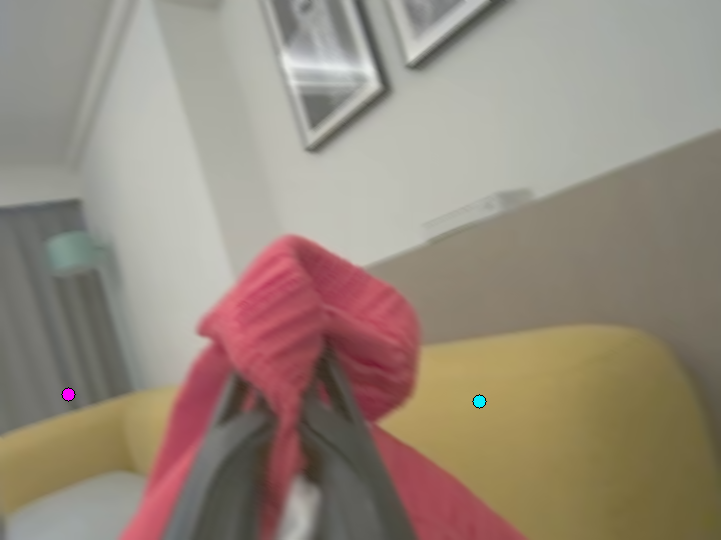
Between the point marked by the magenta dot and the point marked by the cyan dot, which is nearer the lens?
the point marked by the cyan dot
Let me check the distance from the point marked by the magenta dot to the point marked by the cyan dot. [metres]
about 3.21 m
